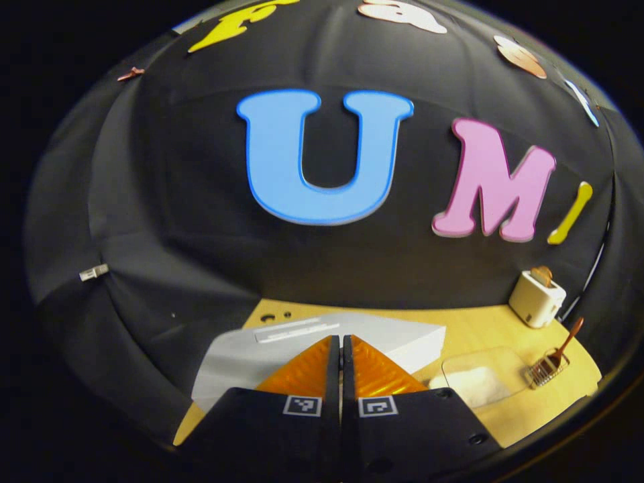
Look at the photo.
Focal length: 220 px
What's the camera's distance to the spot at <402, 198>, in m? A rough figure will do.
0.40 metres
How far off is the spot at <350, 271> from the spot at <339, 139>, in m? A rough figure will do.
0.33 metres
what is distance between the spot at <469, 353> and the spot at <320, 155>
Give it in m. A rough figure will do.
0.69 metres
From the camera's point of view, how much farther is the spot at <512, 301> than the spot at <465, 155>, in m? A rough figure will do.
0.20 metres
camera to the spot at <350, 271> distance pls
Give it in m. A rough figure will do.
0.50 metres
